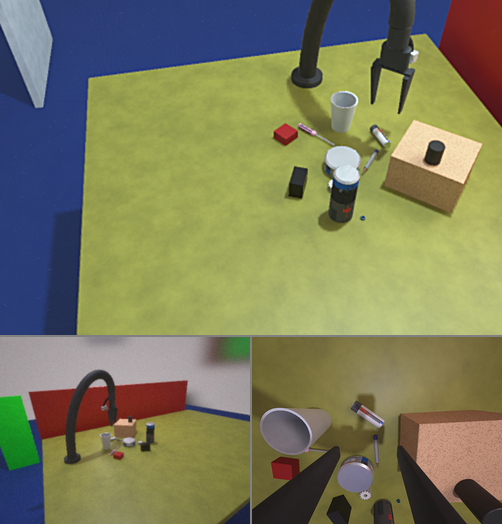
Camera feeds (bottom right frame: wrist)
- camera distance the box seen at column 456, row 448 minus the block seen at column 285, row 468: -0.090 meters
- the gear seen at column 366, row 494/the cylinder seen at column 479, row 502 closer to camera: The cylinder
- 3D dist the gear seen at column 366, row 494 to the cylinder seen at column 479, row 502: 0.223 meters
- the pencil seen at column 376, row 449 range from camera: 0.234 meters
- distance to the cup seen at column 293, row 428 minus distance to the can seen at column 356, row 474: -0.046 meters
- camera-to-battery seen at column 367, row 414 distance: 0.197 meters
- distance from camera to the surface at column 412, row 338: 0.179 meters
